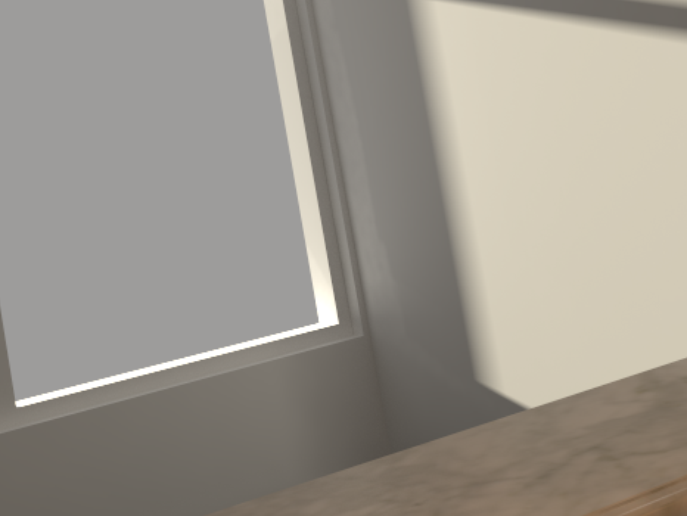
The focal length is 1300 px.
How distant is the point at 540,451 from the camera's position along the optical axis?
45.3 inches

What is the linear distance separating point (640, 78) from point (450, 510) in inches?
127

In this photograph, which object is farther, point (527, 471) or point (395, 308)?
point (395, 308)

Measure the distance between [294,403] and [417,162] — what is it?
3.66 ft

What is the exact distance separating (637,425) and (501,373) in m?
3.76

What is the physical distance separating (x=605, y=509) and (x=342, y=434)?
15.1ft

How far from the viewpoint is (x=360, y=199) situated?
547 cm

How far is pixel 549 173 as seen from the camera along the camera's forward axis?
4479 millimetres

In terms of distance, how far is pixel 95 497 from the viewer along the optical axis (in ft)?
16.1

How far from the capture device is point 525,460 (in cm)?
113

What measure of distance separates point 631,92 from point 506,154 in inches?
25.9

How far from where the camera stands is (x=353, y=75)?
534 cm

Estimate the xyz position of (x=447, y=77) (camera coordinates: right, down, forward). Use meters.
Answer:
(0.39, -0.67, 4.83)

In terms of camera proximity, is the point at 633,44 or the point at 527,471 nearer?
the point at 527,471

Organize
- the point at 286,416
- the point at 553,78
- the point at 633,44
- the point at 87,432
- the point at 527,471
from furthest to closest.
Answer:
the point at 286,416 > the point at 87,432 > the point at 553,78 > the point at 633,44 > the point at 527,471

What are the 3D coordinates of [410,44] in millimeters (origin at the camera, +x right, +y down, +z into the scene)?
(260, -820, 4977)

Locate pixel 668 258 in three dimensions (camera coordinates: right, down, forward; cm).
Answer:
(100, 0, 411)

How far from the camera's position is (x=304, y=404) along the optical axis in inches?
213

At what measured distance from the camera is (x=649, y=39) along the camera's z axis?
3.98m

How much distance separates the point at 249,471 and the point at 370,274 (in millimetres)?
938

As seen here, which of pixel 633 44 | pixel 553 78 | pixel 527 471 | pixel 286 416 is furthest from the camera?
pixel 286 416

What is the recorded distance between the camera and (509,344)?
4844mm

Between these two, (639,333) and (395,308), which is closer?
(639,333)
